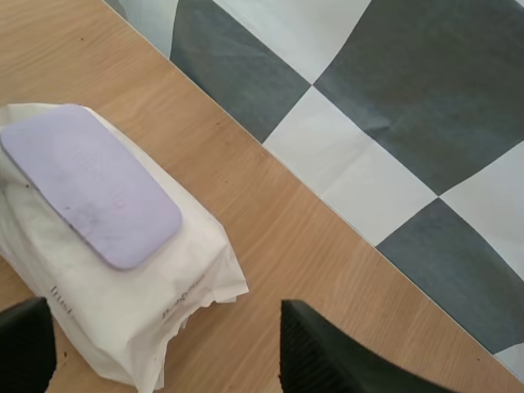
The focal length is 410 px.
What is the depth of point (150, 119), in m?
0.396
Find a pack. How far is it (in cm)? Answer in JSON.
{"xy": [120, 312], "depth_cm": 23.6}
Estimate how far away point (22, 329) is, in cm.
10.0
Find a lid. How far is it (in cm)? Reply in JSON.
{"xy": [88, 184], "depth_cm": 25.4}
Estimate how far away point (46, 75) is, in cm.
37.7
